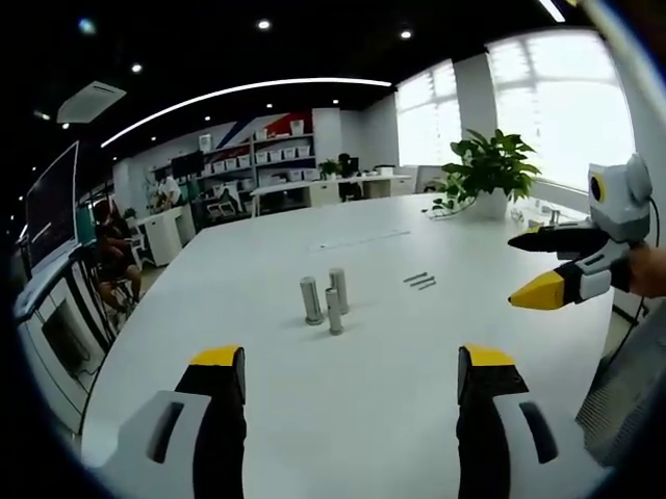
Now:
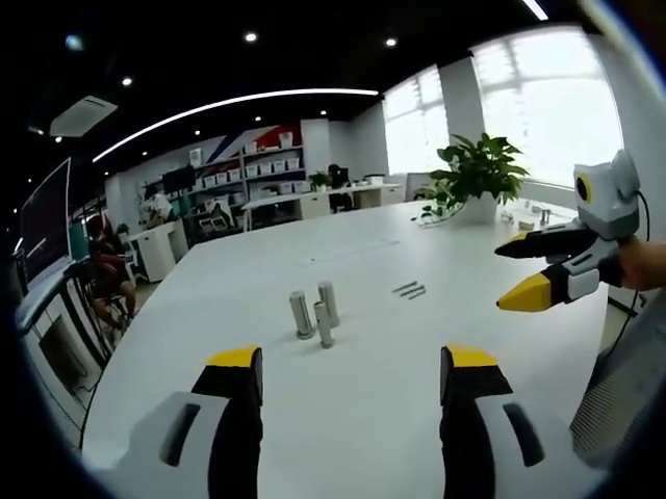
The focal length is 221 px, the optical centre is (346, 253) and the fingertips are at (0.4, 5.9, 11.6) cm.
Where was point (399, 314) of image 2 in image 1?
[409, 304]
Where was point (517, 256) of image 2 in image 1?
[530, 249]
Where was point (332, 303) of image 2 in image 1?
[343, 290]
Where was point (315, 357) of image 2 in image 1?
[325, 343]
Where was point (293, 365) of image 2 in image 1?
[302, 350]
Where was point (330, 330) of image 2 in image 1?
[340, 317]
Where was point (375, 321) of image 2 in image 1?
[385, 310]
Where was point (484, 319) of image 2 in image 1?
[495, 315]
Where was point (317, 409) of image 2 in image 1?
[325, 395]
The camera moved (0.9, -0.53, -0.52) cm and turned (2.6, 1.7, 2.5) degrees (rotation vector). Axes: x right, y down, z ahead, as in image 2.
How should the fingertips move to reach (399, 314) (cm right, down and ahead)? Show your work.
Match in image 1: (409, 304)
Lens distortion: small
With the camera's turn undone = (409, 304) rotated by (-2.6, -1.7, -2.5) degrees = (405, 312)
Shift in x = 405 - 399 = 6 px, too small to triangulate
Depth by eye: about 30.9 cm
Right of the camera: about 7.7 cm
Down from the camera: about 9.0 cm
Offset = (right, down, depth) - fingertips = (7.7, 9.0, 30.9) - (0.4, 5.9, 11.6) = (7.3, 3.1, 19.3) cm
Between the fingers? no
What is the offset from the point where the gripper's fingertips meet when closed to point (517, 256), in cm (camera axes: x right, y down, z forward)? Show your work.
Match in image 1: (530, 249)
Lens distortion: too large to triangulate
Depth by eye: about 21.4 cm
Right of the camera: about 21.3 cm
Down from the camera: about 0.4 cm
Offset = (right, down, depth) - fingertips = (21.3, 0.4, 21.4) - (0.4, 5.9, 11.6) = (20.9, -5.5, 9.8) cm
Between the fingers? no
